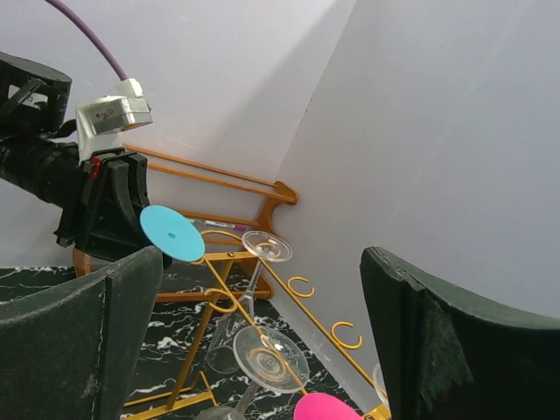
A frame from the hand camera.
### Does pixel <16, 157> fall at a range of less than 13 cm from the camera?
no

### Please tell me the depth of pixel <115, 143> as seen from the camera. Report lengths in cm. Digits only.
33.2

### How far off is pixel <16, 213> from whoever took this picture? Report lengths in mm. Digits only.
683

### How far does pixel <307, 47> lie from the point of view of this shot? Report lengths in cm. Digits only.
87.0

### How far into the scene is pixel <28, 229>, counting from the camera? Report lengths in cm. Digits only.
71.2

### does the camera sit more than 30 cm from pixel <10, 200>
yes

